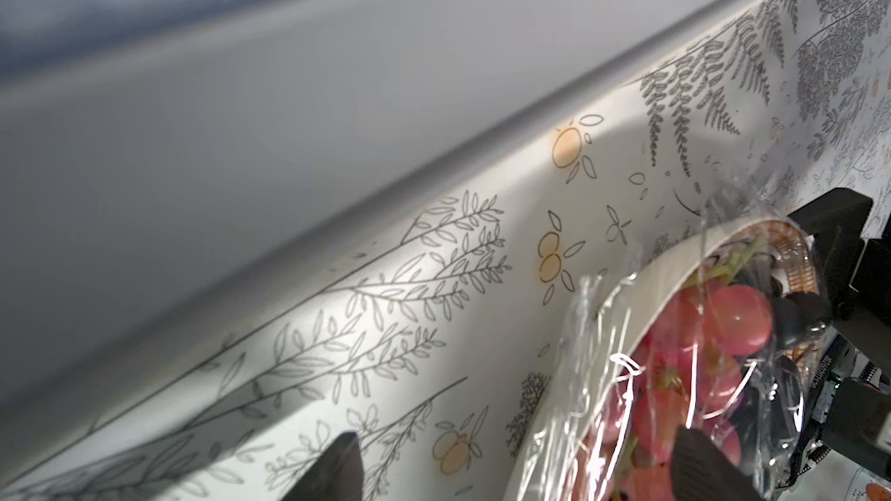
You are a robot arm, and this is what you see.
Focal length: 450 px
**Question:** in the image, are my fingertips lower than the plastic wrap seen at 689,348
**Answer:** yes

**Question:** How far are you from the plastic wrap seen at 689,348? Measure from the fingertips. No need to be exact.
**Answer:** 75 mm

